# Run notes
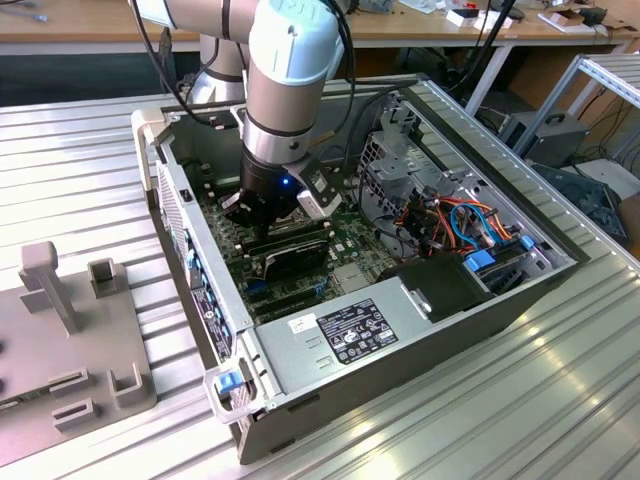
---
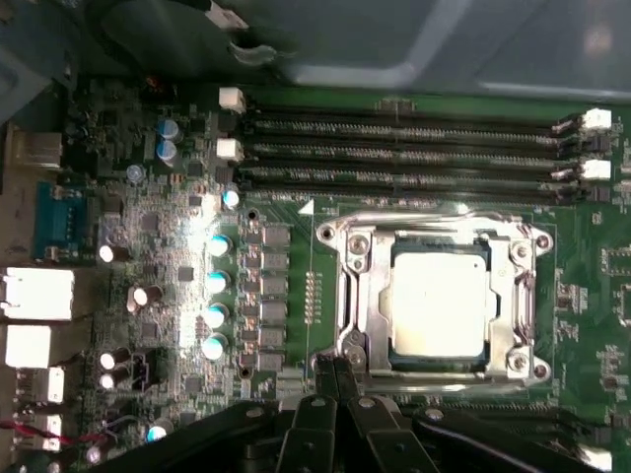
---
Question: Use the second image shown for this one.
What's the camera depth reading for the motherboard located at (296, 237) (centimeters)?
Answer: 16.9 centimetres

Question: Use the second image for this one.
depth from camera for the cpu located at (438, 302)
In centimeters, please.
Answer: 16.2 centimetres

